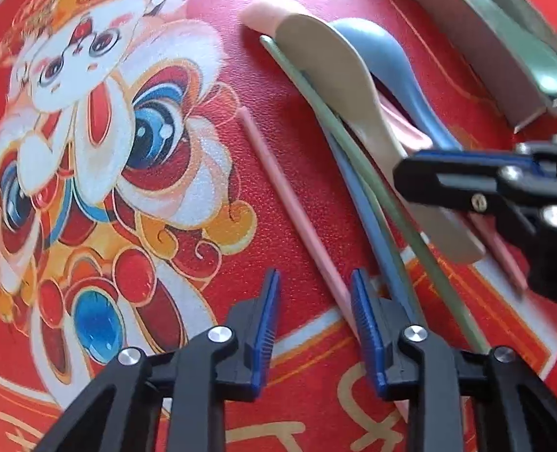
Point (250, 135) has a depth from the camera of 139 millimetres.
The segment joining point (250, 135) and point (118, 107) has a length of 82 millimetres.
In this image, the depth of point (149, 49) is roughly 151 millimetres.
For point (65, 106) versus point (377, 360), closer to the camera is point (377, 360).
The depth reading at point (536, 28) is 124 millimetres.
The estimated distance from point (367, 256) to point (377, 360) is 61 millimetres.
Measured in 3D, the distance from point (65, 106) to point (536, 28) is 340 millimetres.
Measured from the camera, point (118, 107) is 144 millimetres away.
